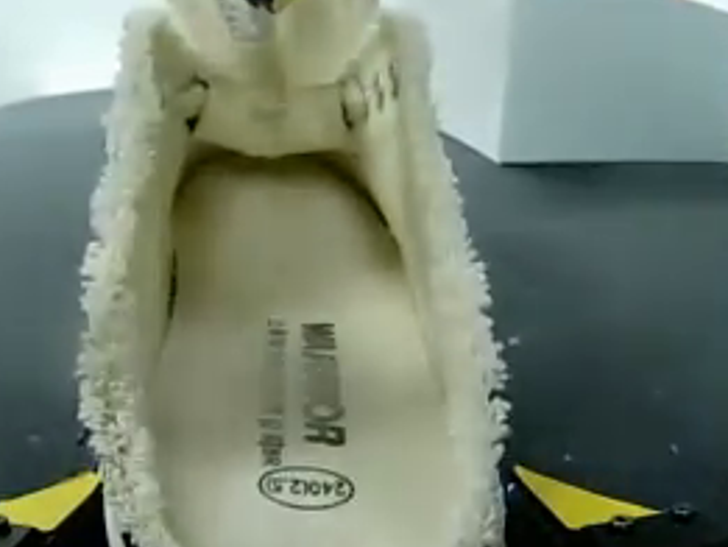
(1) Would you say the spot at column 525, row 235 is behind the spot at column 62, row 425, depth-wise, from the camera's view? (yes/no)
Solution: yes
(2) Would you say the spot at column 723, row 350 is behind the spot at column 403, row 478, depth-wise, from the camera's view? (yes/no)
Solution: yes
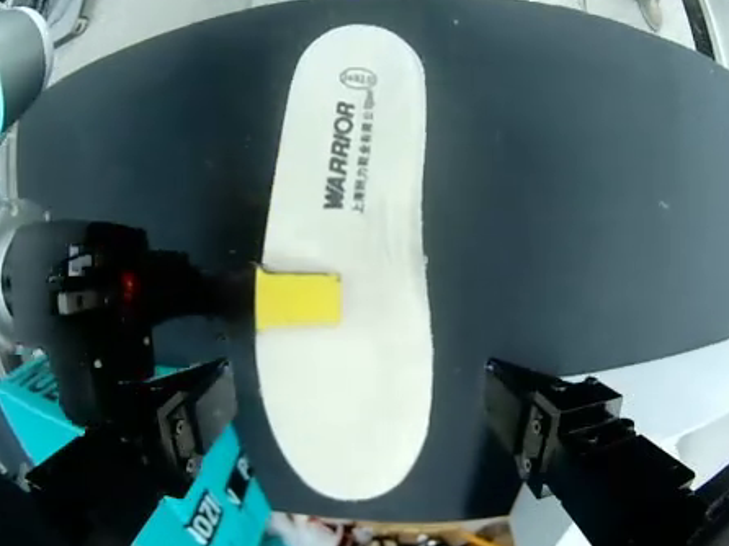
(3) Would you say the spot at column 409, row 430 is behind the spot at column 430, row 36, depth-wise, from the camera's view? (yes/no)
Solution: no
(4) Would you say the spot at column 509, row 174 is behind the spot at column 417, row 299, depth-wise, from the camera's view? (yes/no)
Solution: yes
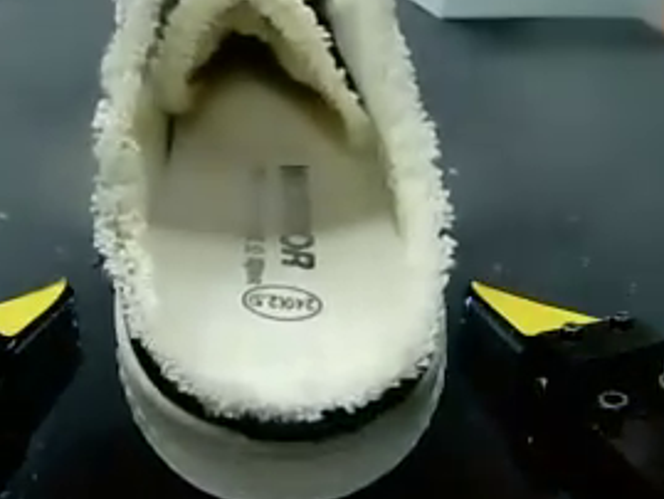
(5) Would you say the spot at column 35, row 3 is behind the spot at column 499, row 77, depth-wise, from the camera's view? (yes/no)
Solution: yes
